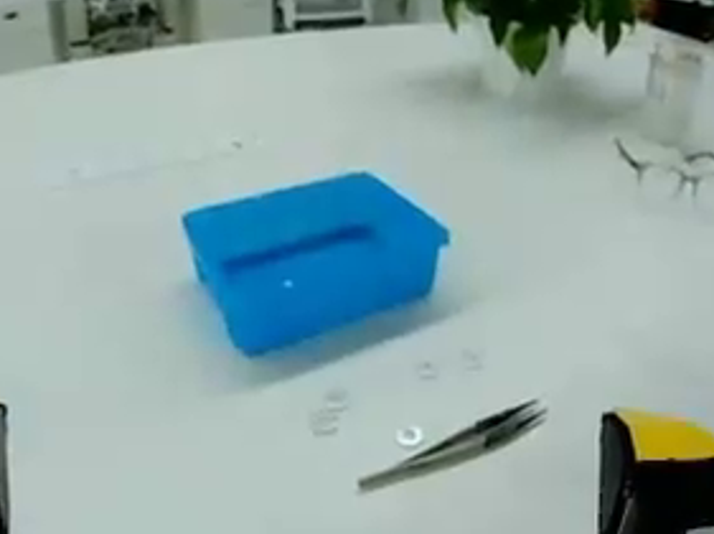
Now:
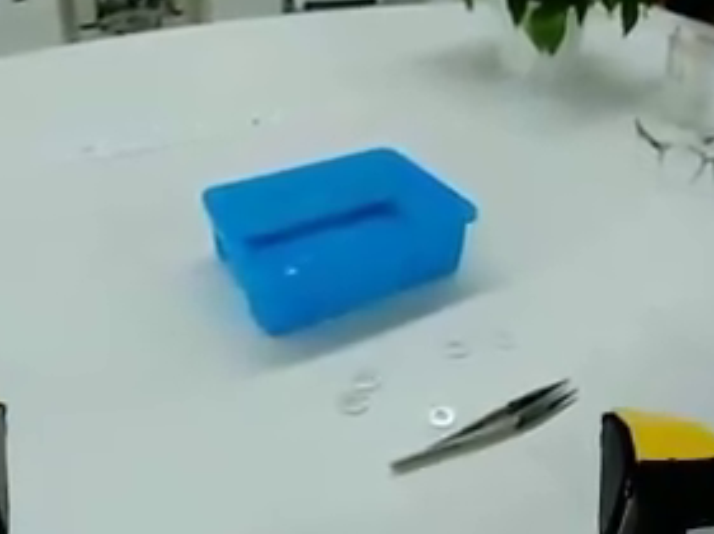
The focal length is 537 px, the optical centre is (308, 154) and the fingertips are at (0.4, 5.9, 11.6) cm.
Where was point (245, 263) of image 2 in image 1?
[223, 285]
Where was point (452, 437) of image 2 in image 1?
[419, 455]
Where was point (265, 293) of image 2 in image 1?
[243, 315]
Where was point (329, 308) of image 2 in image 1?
[305, 329]
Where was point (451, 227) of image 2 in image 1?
[424, 251]
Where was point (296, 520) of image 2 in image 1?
out of view
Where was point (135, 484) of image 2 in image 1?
[118, 497]
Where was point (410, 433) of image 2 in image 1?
[379, 452]
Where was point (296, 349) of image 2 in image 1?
[273, 369]
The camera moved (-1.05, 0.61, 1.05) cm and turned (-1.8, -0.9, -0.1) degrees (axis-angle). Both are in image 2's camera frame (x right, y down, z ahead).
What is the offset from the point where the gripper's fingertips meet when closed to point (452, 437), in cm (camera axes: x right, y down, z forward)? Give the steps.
Same point in image 1: (419, 455)
Lens distortion: too large to triangulate
Depth ≈ 25.5 cm
Right of the camera ≈ 7.8 cm
Down from the camera ≈ 15.3 cm
From the fingertips = (right, down, depth) - fingertips = (7.8, 15.3, 25.5) - (0.4, 5.9, 11.6) = (7.4, 9.4, 13.9) cm
Would closing now pinch that exact spot? no
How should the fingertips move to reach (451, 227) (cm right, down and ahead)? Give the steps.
Same point in image 1: (424, 251)
Lens distortion: small
With the camera's turn undone = (424, 251) rotated by (1.8, 0.9, 0.1) degrees = (432, 234)
Parallax in x = 432 - 451 = -19 px
Pixels from centre = 432 - 308 = 124 px
Depth = (focal length × move right - pixels from centre × move ahead) / parallax = (537 × (-1.05) - 124 × 1.05) / (-19) = (-563.85 - 130.2) / (-19) = -694.05 / (-19) = 36.5 cm
Right of the camera ≈ 10.0 cm
Down from the camera ≈ 5.1 cm
From the fingertips = (right, down, depth) - fingertips = (10.0, 5.1, 36.5) - (0.4, 5.9, 11.6) = (9.6, -0.8, 24.9) cm
Would closing now pinch that exact spot? no
